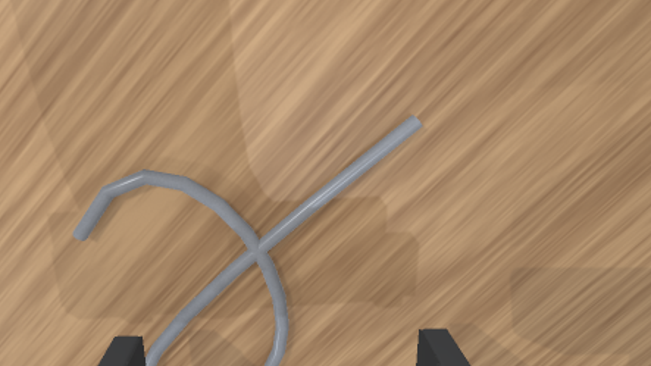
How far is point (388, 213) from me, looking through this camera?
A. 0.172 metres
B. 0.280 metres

A

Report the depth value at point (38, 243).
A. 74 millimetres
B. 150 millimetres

B

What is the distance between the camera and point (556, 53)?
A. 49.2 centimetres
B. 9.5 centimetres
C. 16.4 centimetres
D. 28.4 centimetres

C

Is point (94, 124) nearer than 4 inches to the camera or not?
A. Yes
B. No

B

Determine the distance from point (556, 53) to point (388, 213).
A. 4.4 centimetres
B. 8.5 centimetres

B

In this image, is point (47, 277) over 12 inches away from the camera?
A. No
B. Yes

A

